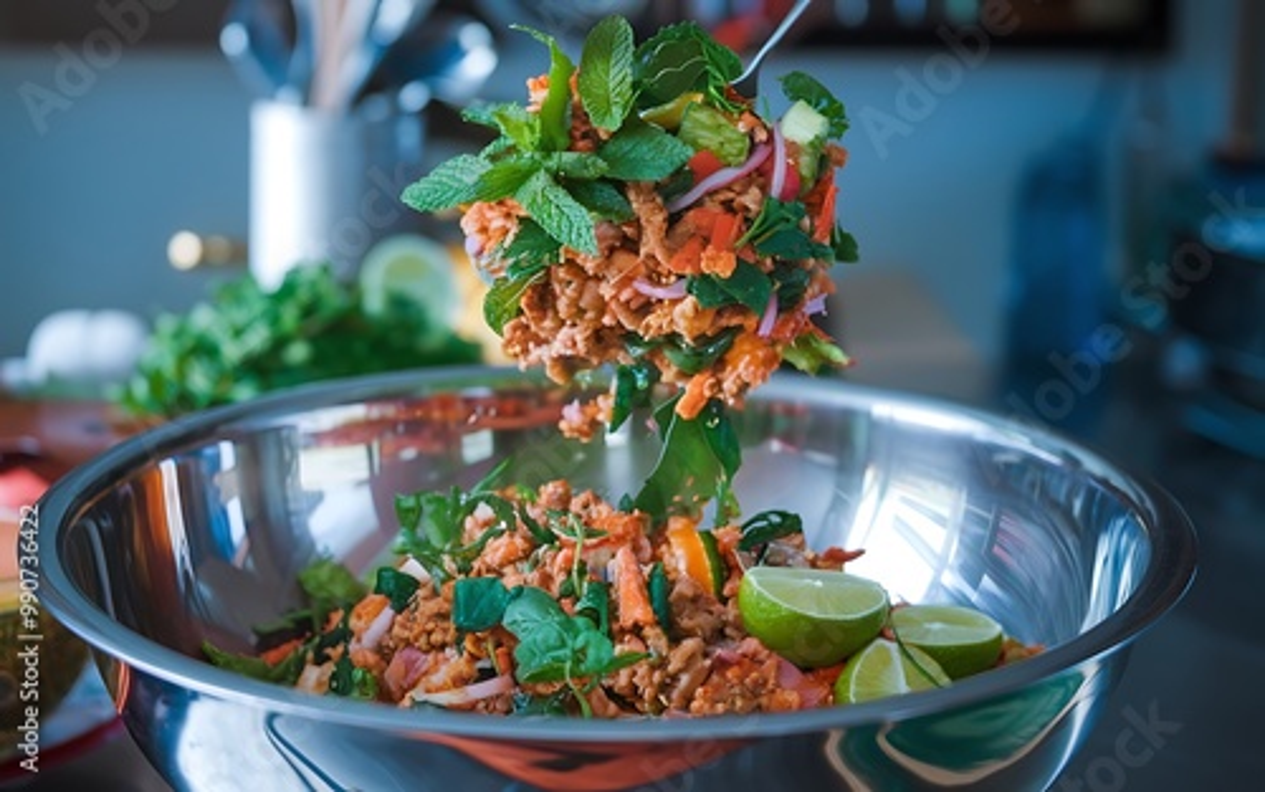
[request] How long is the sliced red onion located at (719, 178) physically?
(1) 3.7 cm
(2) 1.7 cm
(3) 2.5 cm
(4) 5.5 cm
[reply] 1
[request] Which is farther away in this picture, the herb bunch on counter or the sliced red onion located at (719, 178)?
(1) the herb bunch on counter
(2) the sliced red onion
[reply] 1
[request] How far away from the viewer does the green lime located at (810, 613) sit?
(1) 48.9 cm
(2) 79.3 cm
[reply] 2
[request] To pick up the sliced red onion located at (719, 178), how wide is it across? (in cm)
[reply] 0.5 cm
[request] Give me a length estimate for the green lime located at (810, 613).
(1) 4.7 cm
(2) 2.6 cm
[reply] 1
